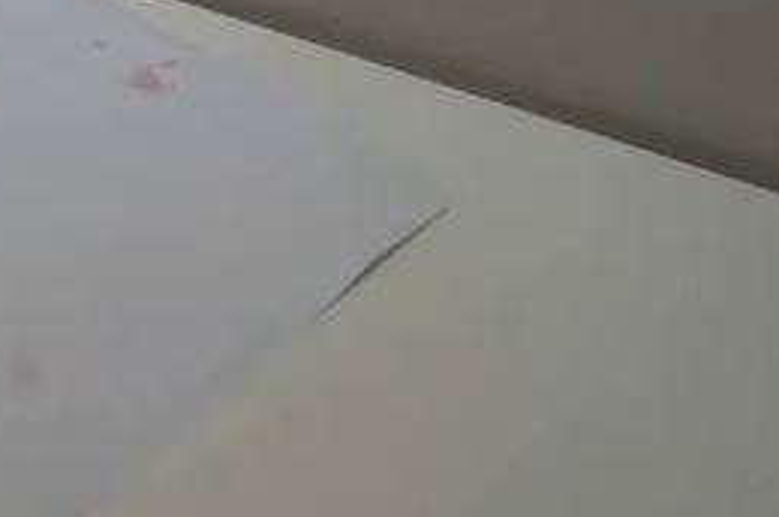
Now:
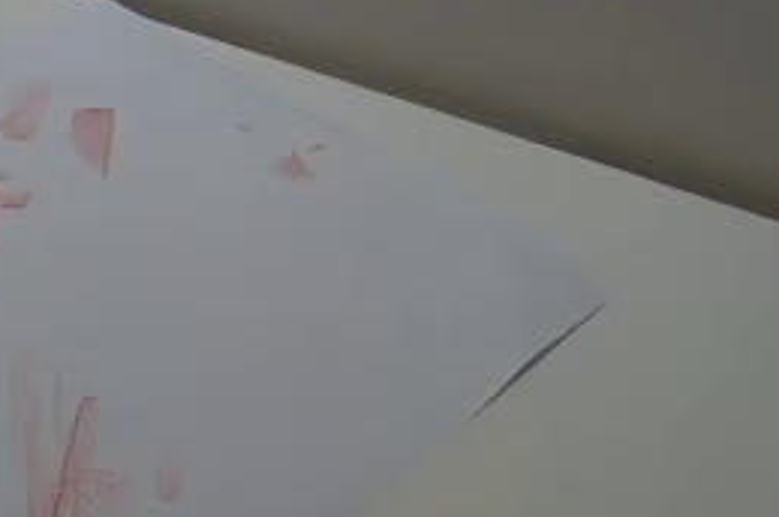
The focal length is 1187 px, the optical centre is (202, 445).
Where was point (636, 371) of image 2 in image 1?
[477, 270]
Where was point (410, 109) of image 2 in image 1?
[262, 31]
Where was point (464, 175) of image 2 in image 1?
[314, 92]
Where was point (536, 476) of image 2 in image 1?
[384, 366]
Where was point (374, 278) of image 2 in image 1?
[226, 185]
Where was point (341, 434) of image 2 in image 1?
[195, 330]
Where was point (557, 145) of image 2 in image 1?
[404, 66]
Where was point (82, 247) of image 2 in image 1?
out of view
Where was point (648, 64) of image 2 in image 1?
out of view
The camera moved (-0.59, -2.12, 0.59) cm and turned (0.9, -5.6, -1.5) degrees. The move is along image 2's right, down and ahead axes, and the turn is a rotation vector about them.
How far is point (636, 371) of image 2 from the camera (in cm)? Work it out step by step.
Same point in image 1: (477, 270)
Lens distortion: small
With the camera's turn undone = (477, 270) rotated by (-0.9, 5.6, 1.5) degrees = (606, 293)
Disparity in y = 293 - 371 = -78 px
Pixels from centre = 293 - 445 = -152 px
Depth = (focal length · move down - pixels from centre · move ahead) / disparity = (1187 · (-2.12) - (-152) · 0.59) / (-78) = (-2516.44 - (-89.68)) / (-78) = -2426.76 / (-78) = 31.1 cm
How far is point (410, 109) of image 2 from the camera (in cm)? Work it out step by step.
Same point in image 1: (262, 31)
Lens distortion: small
With the camera's turn undone = (262, 31) rotated by (-0.9, 5.6, 1.5) degrees = (389, 51)
Disparity in y = 51 - 109 = -58 px
Pixels from centre = 51 - 445 = -394 px
Depth = (focal length · move down - pixels from centre · move ahead) / disparity = (1187 · (-2.12) - (-394) · 0.59) / (-58) = (-2516.44 - (-232.46)) / (-58) = -2283.98 / (-58) = 39.4 cm
